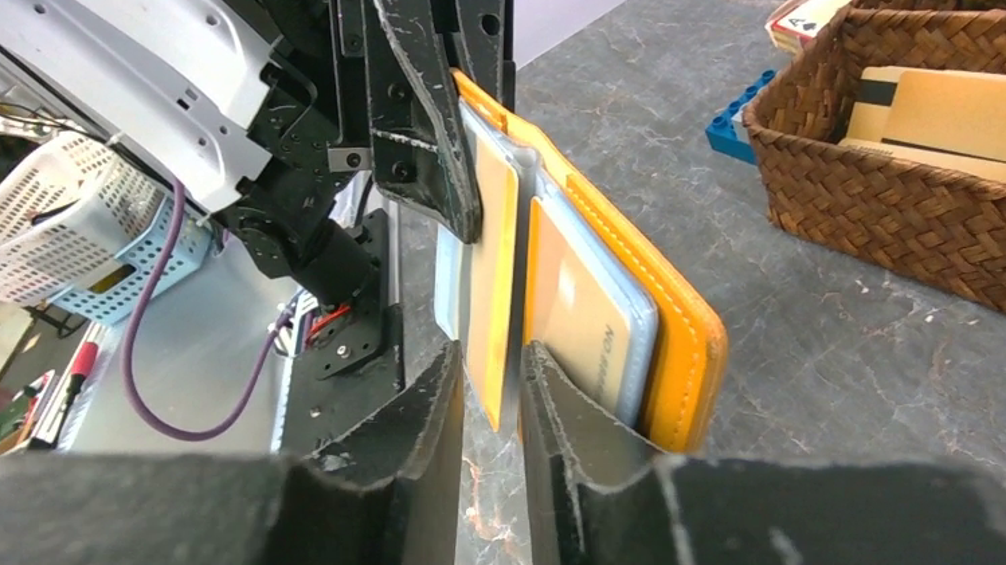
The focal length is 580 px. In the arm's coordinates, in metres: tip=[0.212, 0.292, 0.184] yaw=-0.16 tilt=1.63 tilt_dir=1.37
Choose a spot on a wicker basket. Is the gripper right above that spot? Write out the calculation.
Wicker basket: pixel (965, 232)
Where the gripper would land: (685, 556)
Error right in the image ≈ 0.151 m
Error up in the image ≈ 0.087 m
Image right, in the arm's axes = (cos(yaw), sin(yaw)) = (cos(-0.16), sin(-0.16)) = (0.987, -0.159)
Image up, in the arm's axes = (-sin(yaw), cos(yaw)) = (0.159, 0.987)
Move = error right * image right + error up * image up = 0.151 * (0.987, -0.159) + 0.087 * (0.159, 0.987) = (0.163, 0.062) m
New position = tip + move = (0.212, 0.292) + (0.163, 0.062) = (0.375, 0.354) m
Distance to move = sqrt(0.163^2 + 0.062^2) = 0.174 m
Lined up (within 0.02 m)? 0.174 >= 0.02, so no
